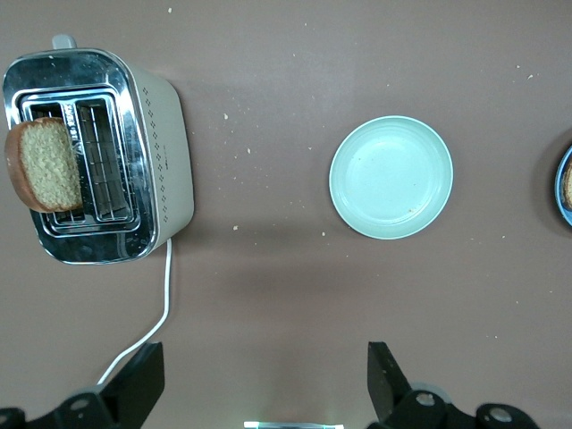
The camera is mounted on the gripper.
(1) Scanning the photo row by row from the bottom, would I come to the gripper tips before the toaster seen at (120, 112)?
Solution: yes
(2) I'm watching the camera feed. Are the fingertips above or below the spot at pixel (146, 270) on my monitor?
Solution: below
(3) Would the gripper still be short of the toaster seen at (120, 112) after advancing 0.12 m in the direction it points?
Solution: yes
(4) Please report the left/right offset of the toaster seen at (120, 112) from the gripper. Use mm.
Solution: 178 left
